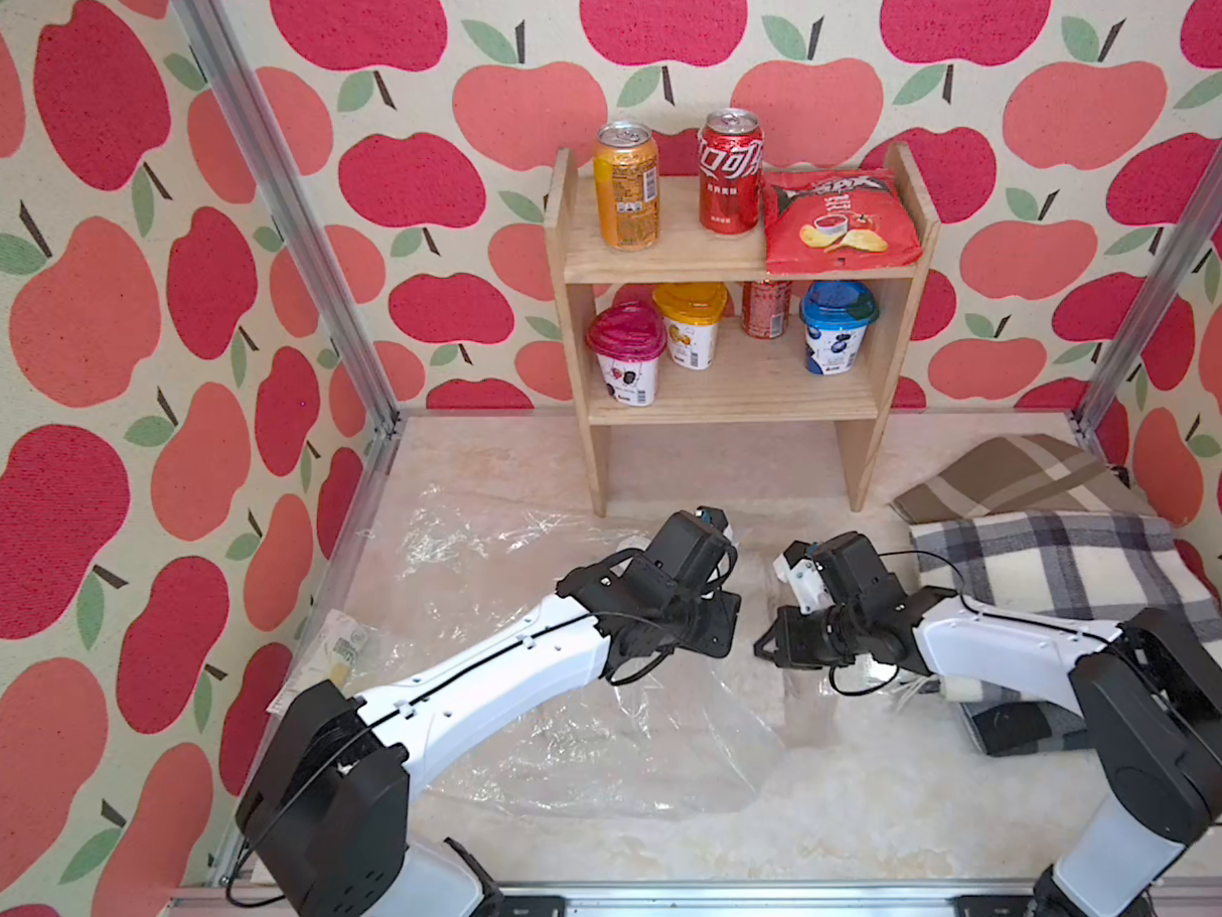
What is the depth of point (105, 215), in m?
0.68
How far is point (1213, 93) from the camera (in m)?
0.88
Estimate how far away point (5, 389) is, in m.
0.58
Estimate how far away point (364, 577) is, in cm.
104.3
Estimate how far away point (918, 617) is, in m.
0.68
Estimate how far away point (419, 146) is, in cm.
92.2
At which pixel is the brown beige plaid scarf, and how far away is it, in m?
(1023, 469), 1.100 m
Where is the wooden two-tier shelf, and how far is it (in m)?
(753, 386), 0.982 m
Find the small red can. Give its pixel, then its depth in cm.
(766, 307), 98.0 cm
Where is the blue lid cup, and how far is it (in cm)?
(836, 316), 92.5 cm
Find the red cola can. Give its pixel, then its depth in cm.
(730, 146), 73.1 cm
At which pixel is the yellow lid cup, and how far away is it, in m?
(692, 313), 0.924 m
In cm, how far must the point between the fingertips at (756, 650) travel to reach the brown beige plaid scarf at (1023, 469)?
50.7
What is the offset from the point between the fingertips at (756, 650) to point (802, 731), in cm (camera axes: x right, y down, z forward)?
5.6, 9.5, -1.3
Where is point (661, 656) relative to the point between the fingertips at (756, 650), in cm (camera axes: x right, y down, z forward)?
-10.9, -3.6, -18.1
